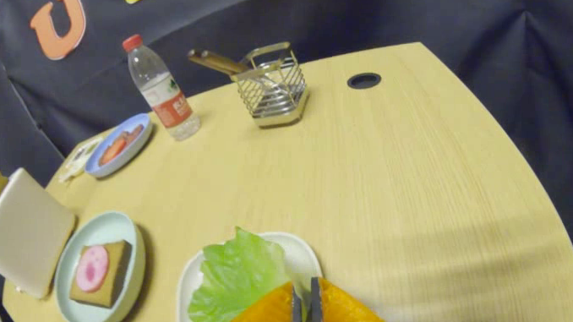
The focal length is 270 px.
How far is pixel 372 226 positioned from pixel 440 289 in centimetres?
9.2

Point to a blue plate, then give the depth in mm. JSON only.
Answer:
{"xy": [119, 145], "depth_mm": 542}

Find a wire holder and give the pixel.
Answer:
(271, 86)

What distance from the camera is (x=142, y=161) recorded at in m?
0.495

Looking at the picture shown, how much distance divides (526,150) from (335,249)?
0.749m

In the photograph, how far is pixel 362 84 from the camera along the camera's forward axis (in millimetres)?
429

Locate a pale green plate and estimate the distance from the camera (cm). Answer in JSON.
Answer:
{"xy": [123, 234], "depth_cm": 31.9}

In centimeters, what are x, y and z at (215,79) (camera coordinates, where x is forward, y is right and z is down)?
(74.3, -21.0, -27.2)

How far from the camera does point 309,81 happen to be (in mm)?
503

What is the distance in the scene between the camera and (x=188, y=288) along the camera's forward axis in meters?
0.226

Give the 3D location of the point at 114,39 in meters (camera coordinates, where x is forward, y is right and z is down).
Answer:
(0.649, -0.563, -0.440)

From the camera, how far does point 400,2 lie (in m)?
0.519

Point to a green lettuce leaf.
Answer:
(233, 281)

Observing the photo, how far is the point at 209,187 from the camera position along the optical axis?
0.357 m

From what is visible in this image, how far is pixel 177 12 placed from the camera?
0.601 meters

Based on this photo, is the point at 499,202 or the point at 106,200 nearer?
the point at 499,202

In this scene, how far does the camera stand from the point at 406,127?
1.032 feet

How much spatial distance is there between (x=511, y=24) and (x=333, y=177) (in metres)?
0.698

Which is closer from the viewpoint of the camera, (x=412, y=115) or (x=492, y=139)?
(x=492, y=139)

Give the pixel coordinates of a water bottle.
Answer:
(163, 90)

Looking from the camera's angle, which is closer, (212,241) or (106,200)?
(212,241)

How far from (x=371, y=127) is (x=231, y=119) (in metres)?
0.262

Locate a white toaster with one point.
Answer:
(24, 244)
